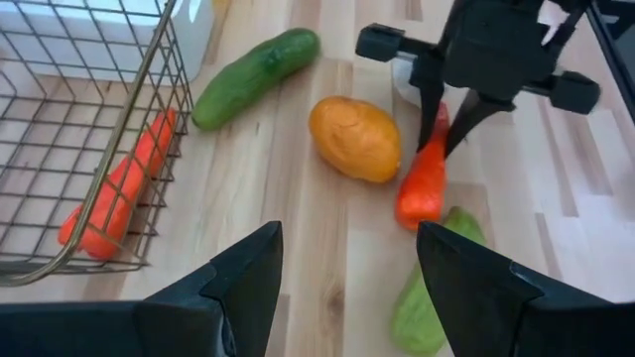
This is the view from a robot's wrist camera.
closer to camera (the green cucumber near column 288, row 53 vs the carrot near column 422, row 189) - the carrot
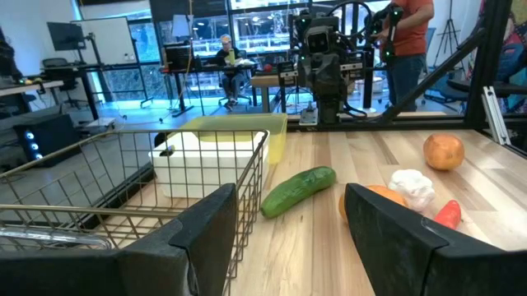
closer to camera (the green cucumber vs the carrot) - the carrot
